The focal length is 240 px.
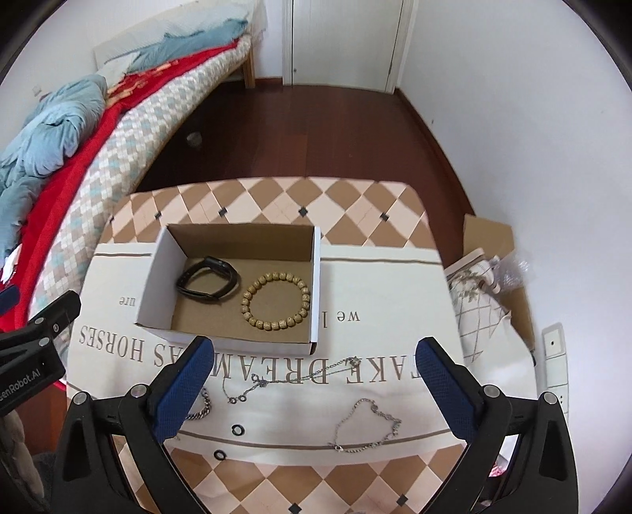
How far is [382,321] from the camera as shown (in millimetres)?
272

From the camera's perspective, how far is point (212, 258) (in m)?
0.26

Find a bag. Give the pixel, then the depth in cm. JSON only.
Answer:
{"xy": [485, 284], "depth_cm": 57.6}

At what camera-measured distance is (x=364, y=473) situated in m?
0.19

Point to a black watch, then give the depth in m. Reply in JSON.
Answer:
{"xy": [208, 279], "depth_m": 0.285}

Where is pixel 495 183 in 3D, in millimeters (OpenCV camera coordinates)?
(707, -331, 710)

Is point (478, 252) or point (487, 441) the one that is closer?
point (487, 441)

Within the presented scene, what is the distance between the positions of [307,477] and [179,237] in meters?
0.31

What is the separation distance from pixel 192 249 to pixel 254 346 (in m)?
0.15

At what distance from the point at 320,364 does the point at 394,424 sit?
0.11 m

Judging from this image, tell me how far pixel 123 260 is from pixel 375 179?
1.02m

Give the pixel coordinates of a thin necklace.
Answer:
(292, 379)

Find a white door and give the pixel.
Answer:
[343, 40]

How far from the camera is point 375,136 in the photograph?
1.22 metres

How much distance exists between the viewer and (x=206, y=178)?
99.5cm

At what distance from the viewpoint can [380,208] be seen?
1.163 feet

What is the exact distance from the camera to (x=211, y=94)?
150.4 centimetres

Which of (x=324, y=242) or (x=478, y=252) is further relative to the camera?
(x=478, y=252)

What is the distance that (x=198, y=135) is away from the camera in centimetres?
112.9

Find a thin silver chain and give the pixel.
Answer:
[367,427]

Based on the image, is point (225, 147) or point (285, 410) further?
point (225, 147)

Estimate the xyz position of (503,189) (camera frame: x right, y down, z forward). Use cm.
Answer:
(70.6, -29.5, 66.7)

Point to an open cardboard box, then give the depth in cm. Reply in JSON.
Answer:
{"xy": [316, 284], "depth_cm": 21.4}
